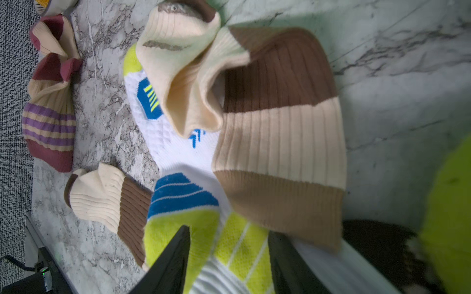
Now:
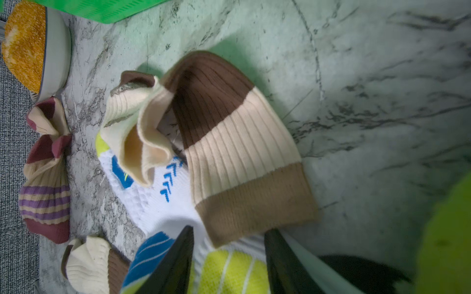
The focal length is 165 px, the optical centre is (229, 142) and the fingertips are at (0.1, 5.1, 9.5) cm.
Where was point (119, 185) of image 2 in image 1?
[142, 113]
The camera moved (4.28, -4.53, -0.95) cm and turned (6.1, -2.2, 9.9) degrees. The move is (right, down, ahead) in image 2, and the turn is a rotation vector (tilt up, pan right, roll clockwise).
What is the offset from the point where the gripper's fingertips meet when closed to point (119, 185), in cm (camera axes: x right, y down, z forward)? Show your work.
In image 1: (142, 113)
Lens distortion: small, but non-square pixels can throw off triangulation
Estimated depth ≈ 17.6 cm
Right of the camera ≈ -11.7 cm
Down from the camera ≈ 4.3 cm
From the fingertips = (right, down, depth) − fingertips = (-11.7, 4.3, 17.6) − (0.1, 5.1, 9.5) = (-11.8, -0.8, 8.1) cm
Between the fingers? no
